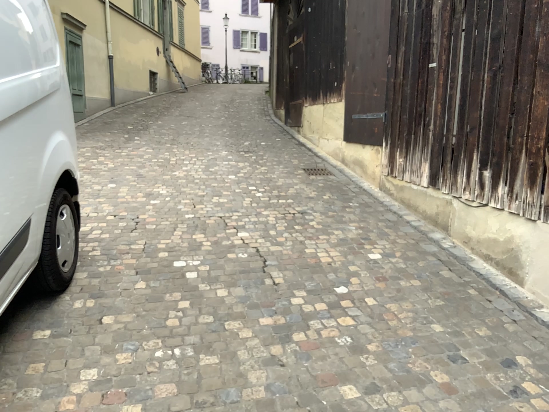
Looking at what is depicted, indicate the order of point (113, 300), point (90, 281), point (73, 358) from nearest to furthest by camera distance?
point (73, 358) < point (113, 300) < point (90, 281)

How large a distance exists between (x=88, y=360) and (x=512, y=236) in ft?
9.40

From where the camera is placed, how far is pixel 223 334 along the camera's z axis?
2.62 m

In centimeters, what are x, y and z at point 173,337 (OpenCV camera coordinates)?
(-54, 73, 257)

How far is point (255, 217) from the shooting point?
4.64 m

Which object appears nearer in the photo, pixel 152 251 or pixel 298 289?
pixel 298 289

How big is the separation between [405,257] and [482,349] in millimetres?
1283

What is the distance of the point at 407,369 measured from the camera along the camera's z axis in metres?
2.34

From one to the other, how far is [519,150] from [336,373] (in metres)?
2.04

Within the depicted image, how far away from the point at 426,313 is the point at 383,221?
1839 mm

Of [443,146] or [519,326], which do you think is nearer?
[519,326]

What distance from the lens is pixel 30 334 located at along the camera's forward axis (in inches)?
100.0

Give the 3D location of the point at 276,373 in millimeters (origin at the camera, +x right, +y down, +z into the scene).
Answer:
(33, 833, 2289)

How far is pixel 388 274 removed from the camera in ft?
11.3

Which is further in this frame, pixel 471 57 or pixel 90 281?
pixel 471 57

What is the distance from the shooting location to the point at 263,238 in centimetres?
409

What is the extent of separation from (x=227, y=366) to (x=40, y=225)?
126 centimetres

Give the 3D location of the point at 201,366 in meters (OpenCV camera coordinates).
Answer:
(-0.35, 0.81, 2.32)

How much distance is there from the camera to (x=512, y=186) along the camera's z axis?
10.6 ft

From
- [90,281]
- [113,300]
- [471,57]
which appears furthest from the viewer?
[471,57]

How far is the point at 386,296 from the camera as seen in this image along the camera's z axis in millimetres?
3102

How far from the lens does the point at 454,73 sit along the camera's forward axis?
396 centimetres

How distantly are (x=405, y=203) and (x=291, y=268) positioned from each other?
2029 millimetres
